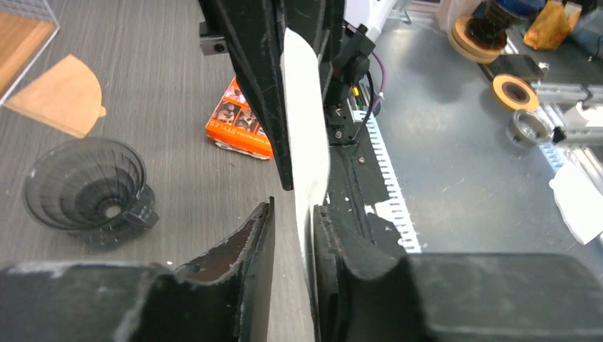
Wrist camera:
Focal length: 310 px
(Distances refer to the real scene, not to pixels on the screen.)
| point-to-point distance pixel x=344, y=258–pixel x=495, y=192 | 21.2 inches. |
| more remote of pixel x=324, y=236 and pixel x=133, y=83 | Pixel x=133, y=83. |
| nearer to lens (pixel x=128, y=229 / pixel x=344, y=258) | Pixel x=344, y=258. |
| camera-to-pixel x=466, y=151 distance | 21.5 inches. |
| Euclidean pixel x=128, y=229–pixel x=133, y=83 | 9.5 inches. |
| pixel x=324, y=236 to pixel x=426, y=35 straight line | 29.3 inches. |
